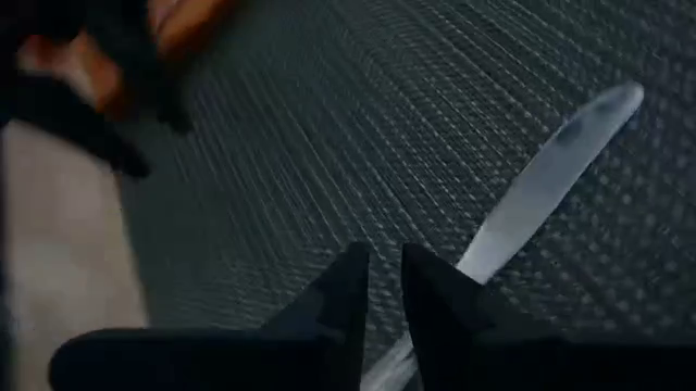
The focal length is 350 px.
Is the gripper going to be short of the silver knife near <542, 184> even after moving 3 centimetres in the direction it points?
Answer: Yes.
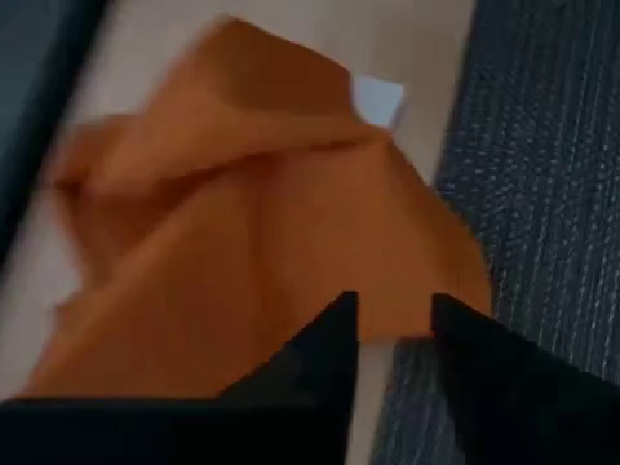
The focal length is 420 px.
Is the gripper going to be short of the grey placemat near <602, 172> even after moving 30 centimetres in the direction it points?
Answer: No.
